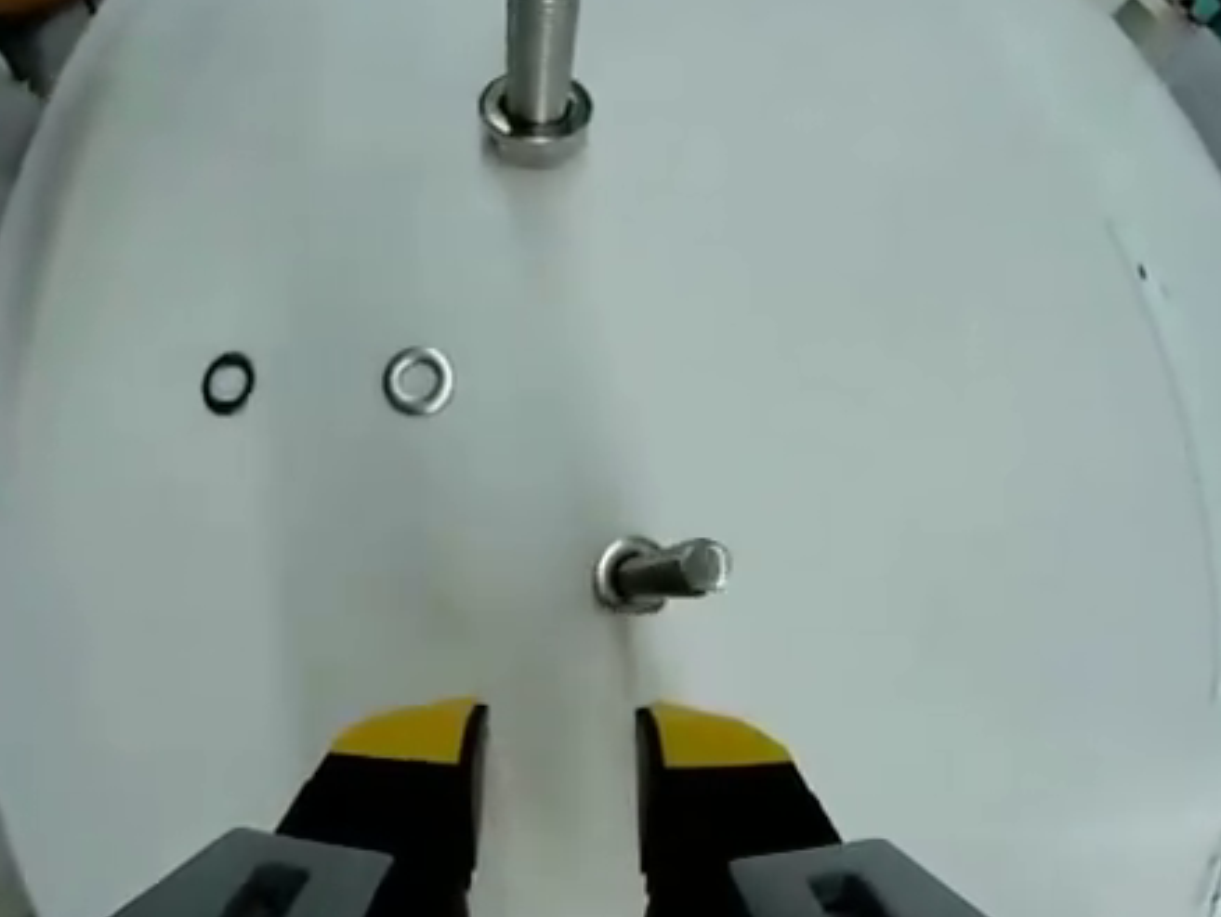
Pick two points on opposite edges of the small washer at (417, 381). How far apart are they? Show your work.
Real size ≈ 1.9 cm
Edges: (383, 381), (452, 381)
Size in pixels = 452 - 383 = 69 px
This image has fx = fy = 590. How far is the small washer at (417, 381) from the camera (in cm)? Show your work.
Distance = focal length * real size / size in pixels = 590 * 1.9 / 69 = 16.2 cm
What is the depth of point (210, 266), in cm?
16.3
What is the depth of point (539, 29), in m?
0.126
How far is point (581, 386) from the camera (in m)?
0.157
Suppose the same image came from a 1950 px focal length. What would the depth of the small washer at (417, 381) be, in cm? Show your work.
Distance = focal length * real size / size in pixels = 1950 * 1.9 / 69 = 53.7 cm
